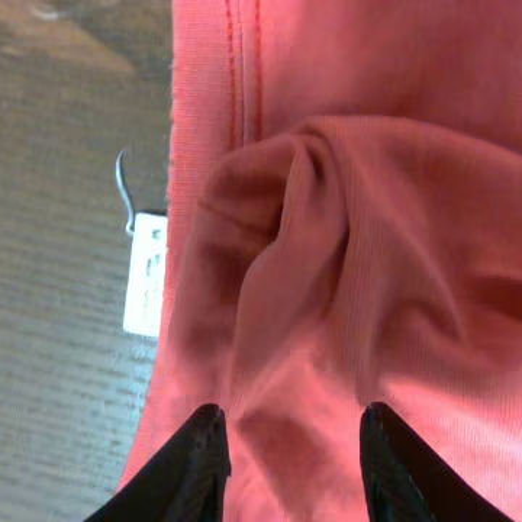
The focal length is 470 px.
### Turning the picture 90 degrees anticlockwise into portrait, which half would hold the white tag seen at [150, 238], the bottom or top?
Bottom.

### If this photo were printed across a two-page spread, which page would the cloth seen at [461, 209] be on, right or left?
Right.

